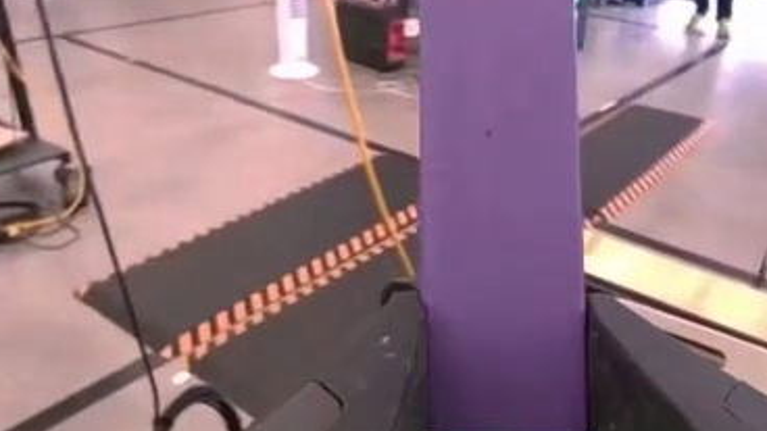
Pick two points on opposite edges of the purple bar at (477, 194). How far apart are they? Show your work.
Actual size ≈ 2.4 cm
Edges: (420, 196), (580, 193)
Size in the image = √((580 − 420)² + (196 − 193)²) = 160 px
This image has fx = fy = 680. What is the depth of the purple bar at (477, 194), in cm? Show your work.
Depth = focal length × actual size / size in the image = 680 × 2.4 / 160 = 10.2 cm
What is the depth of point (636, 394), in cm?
7.7
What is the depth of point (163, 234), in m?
2.32
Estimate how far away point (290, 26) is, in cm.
384.3
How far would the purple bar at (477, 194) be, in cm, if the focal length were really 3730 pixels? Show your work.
Depth = focal length × actual size / size in the image = 3730 × 2.4 / 160 = 56.0 cm
